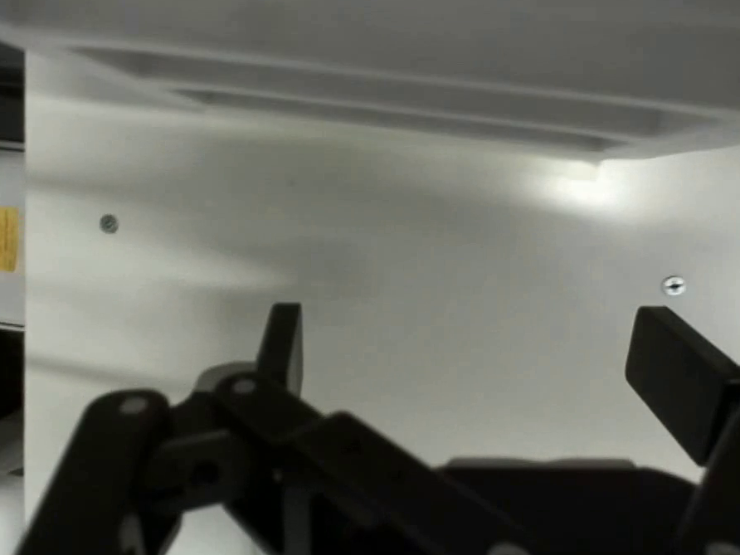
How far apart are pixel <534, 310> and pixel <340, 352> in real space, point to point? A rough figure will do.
8 centimetres
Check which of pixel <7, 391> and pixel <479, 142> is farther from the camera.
Pixel <7, 391>
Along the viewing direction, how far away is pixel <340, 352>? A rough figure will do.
25 centimetres
